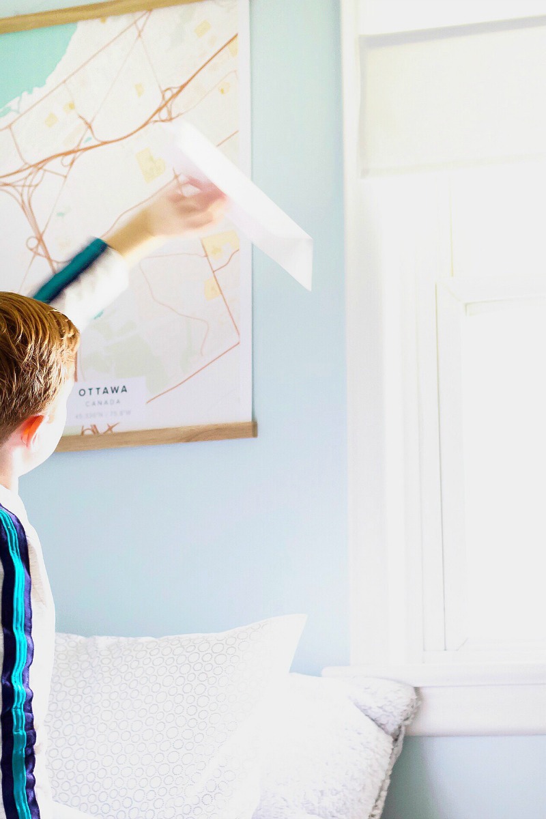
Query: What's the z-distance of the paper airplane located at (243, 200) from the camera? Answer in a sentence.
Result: I'd estimate 1.80 meters.
